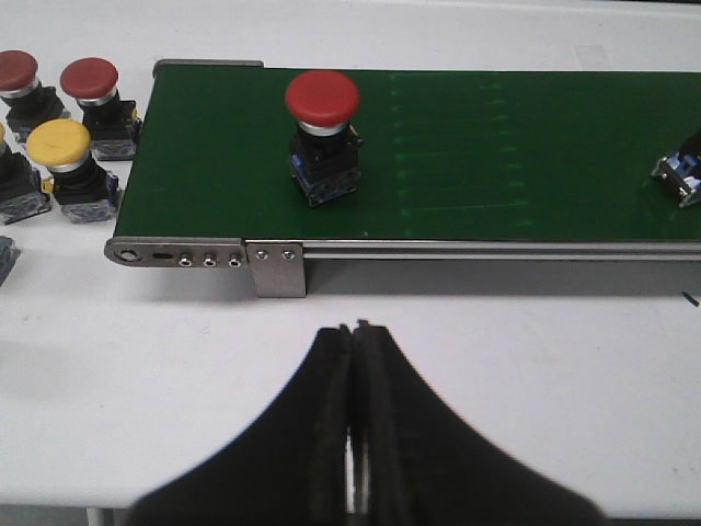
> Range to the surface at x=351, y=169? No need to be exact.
32 centimetres
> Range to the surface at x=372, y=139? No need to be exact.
36 centimetres
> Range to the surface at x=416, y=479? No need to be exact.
6 centimetres
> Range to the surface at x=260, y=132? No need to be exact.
36 centimetres
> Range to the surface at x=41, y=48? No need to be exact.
50 centimetres
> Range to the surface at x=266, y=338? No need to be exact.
35 centimetres
